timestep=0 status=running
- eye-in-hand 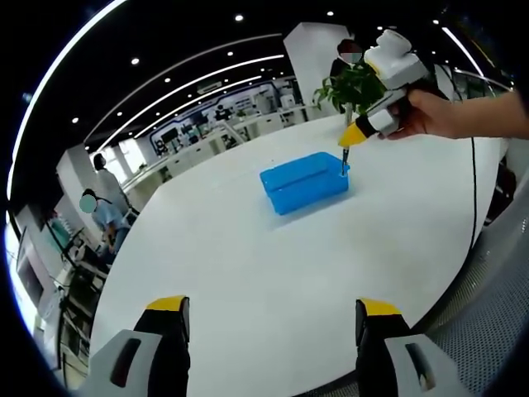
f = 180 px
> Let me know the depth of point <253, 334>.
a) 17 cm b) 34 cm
a
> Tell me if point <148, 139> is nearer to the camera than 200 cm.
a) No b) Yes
a
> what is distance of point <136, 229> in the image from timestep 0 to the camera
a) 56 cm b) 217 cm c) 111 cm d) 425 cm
a
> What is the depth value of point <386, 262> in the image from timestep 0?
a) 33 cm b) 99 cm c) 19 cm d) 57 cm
c
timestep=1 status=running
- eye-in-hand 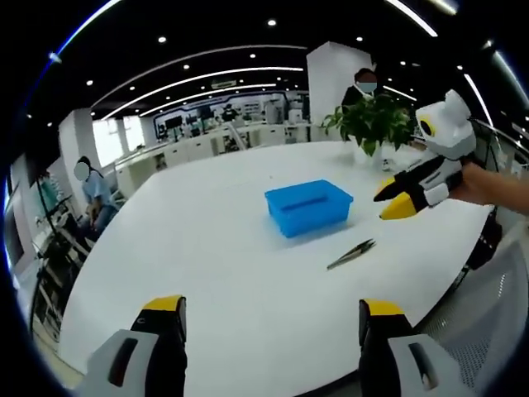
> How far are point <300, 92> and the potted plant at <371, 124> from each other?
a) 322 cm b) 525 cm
b
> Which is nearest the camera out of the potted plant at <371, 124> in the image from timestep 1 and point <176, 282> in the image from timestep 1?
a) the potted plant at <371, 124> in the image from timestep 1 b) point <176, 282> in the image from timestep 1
b
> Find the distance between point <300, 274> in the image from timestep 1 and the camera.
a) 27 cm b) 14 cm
a
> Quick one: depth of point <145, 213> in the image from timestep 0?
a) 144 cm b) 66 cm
b
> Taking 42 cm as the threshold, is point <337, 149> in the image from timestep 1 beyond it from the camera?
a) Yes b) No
a
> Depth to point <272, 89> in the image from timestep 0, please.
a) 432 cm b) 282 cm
a
